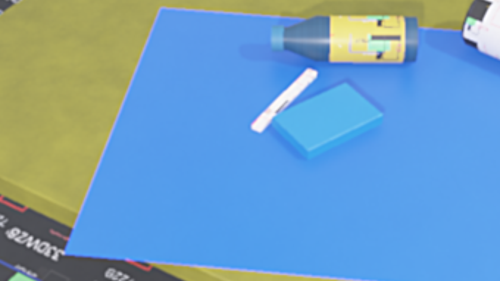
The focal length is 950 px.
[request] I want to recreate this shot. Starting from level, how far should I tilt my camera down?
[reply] About 42°.
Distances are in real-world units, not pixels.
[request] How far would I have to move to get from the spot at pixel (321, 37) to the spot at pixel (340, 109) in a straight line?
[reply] About 9.3 cm.
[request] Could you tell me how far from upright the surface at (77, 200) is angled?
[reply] About 88°.
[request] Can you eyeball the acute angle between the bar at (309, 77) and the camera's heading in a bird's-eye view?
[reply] About 36°.
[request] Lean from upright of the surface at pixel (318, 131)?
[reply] About 90°.
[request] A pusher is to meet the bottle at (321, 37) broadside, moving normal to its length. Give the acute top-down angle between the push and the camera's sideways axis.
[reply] About 86°.
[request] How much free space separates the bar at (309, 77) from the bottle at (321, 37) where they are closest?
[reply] About 1.1 cm.
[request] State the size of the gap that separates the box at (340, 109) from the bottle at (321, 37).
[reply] About 3.7 cm.
